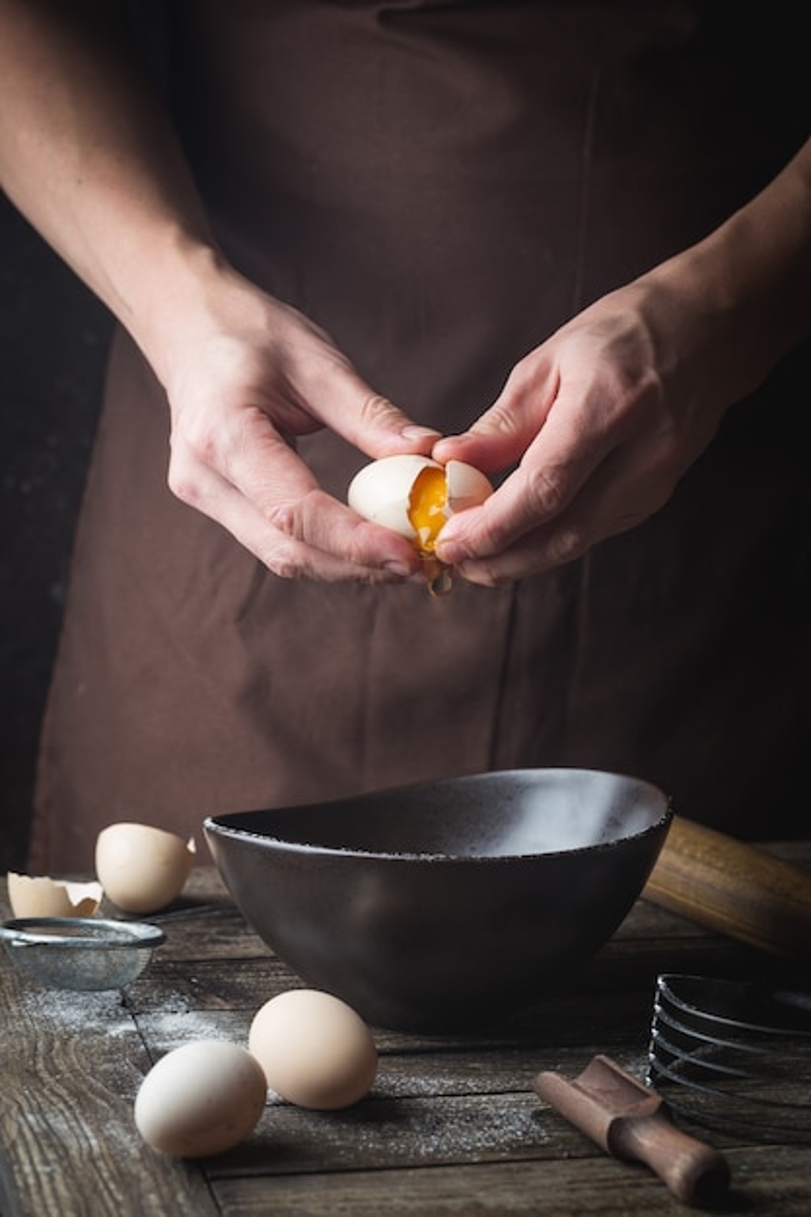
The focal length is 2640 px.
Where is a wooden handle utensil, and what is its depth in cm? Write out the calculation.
Location: (636, 1128)
Endpoints: (545, 1072), (724, 1190)
Apparent size = √((724 − 545)² + (1190 − 1072)²) = 214 px
Real size ≈ 7.8 cm
Depth = focal length × real size / apparent size = 2640 × 7.8 / 214 = 96.2 cm
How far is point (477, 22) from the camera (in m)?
1.423
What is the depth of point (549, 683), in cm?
149.5
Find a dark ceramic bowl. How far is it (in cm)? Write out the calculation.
Location: (446, 887)
Endpoints: (244, 910), (656, 856)
Apparent size = √((656 − 244)² + (910 − 856)²) = 416 px
Real size ≈ 16.7 cm
Depth = focal length × real size / apparent size = 2640 × 16.7 / 416 = 106.0 cm
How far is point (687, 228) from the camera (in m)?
1.462
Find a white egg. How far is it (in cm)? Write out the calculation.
Location: (407, 498)
Endpoints: (347, 496), (491, 492)
Apparent size = √((491 − 347)² + (496 − 492)²) = 144 px
Real size ≈ 6.6 cm
Depth = focal length × real size / apparent size = 2640 × 6.6 / 144 = 121.0 cm
